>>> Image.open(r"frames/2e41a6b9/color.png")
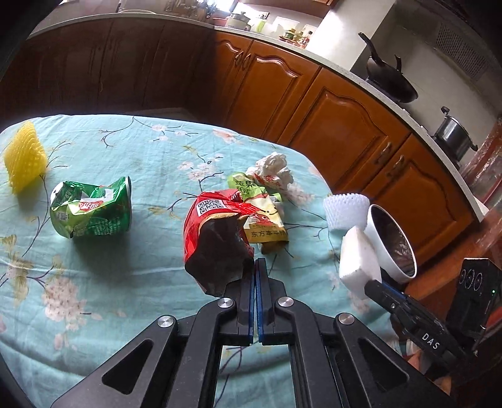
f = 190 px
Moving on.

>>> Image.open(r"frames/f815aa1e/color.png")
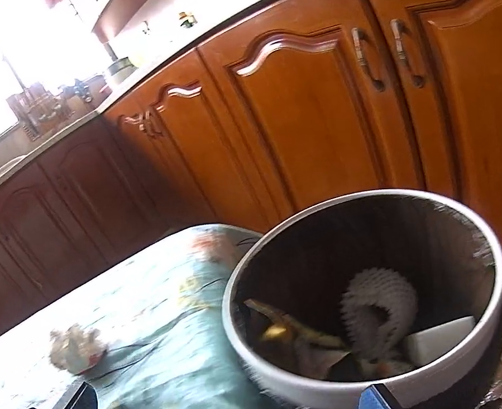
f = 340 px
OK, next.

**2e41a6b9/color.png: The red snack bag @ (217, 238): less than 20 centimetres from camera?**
yes

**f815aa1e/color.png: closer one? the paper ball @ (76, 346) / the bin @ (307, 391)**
the bin

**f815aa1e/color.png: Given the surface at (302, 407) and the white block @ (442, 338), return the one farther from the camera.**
the white block @ (442, 338)

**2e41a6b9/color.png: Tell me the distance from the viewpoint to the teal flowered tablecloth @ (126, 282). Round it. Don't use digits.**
fourteen centimetres

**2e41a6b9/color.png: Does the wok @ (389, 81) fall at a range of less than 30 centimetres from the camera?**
no

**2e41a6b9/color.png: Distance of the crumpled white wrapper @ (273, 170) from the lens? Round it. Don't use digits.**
twenty-eight centimetres

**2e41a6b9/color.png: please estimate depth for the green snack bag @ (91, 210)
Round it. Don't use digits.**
twelve centimetres

